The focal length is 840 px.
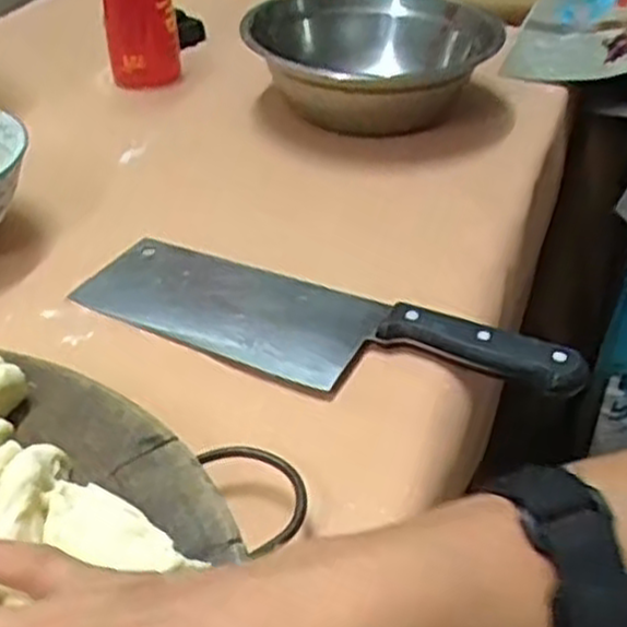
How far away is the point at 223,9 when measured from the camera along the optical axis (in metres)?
0.83

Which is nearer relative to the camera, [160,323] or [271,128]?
[160,323]

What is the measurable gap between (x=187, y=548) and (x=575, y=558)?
14.7cm

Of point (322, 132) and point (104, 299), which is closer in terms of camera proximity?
point (104, 299)

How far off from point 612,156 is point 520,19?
17.7 centimetres

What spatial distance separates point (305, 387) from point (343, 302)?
0.07 metres

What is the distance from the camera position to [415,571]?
0.23 meters

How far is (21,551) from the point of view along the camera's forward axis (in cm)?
27.2

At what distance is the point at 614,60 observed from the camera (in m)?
0.79

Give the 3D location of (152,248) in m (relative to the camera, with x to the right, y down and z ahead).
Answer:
(-0.104, -0.042, 0.546)

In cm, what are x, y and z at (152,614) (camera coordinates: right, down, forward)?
(-4.5, 8.4, 23.2)

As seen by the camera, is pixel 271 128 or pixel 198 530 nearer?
pixel 198 530

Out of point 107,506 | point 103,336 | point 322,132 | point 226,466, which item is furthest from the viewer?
point 322,132

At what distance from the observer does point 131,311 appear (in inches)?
19.59

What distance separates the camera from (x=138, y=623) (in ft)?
0.75

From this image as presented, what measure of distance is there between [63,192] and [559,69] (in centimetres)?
50.7

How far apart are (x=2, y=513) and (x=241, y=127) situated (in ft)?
1.48

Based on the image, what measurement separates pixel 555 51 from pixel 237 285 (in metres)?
0.51

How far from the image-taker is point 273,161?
0.66m

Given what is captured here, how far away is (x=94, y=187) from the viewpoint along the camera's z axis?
2.013ft

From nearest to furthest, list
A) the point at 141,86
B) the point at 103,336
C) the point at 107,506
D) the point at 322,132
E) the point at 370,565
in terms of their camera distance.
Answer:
the point at 370,565
the point at 107,506
the point at 103,336
the point at 322,132
the point at 141,86

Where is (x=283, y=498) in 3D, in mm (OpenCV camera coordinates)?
(-14, 86, 387)

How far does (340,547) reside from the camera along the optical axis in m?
0.25
